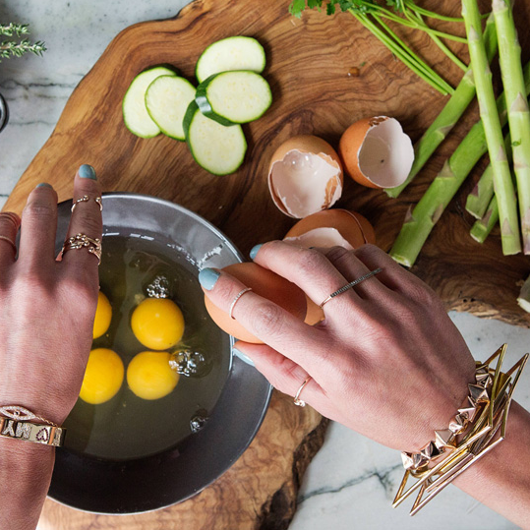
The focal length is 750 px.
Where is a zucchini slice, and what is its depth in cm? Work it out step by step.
Pixel: (234, 96)
Edges: (195, 99), (272, 94)
Size in the image = √((272 − 195)² + (99 − 94)²) = 77 px
Physical size ≈ 4.6 cm
Distance = focal length × physical size ÷ size in the image = 750 × 4.6 ÷ 77 = 44.8 cm
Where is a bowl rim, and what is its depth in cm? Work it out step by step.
Pixel: (235, 357)
Edges: (156, 198), (185, 499)
Size in the image = √((185 − 156)² + (499 − 198)²) = 302 px
Physical size ≈ 16.6 cm
Distance = focal length × physical size ÷ size in the image = 750 × 16.6 ÷ 302 = 41.2 cm
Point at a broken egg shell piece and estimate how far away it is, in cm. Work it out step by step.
Pixel: (332, 230)
Edges: (285, 235), (375, 229)
Size in the image = √((375 − 285)² + (235 − 229)²) = 90 px
Physical size ≈ 4.9 cm
Distance = focal length × physical size ÷ size in the image = 750 × 4.9 ÷ 90 = 40.8 cm
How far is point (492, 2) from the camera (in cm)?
45.9
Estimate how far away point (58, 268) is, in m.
0.356
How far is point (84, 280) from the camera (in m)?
0.355
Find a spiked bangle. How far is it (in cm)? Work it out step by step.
Pixel: (463, 433)
Edges: (397, 505), (524, 355)
Size in the image = √((524 − 397)² + (505 − 355)²) = 197 px
Physical size ≈ 9.1 cm
Distance = focal length × physical size ÷ size in the image = 750 × 9.1 ÷ 197 = 34.6 cm
